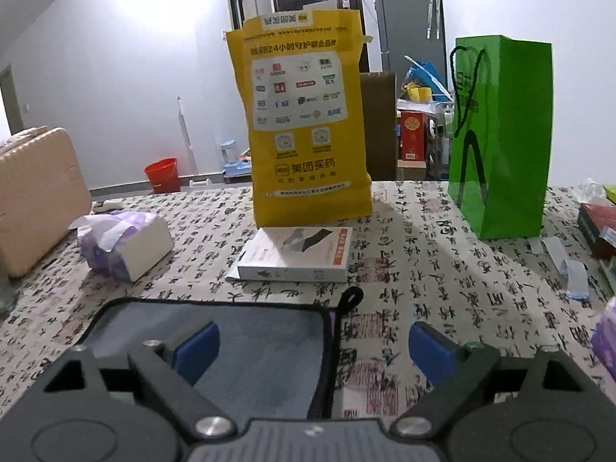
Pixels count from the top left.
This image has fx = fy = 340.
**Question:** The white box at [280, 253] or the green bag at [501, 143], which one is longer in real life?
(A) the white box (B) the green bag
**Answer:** B

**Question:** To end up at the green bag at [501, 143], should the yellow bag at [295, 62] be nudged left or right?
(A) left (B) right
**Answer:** B

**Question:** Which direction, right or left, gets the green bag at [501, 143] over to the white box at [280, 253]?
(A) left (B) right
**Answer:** A

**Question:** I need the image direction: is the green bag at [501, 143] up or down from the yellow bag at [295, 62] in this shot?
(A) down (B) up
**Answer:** A

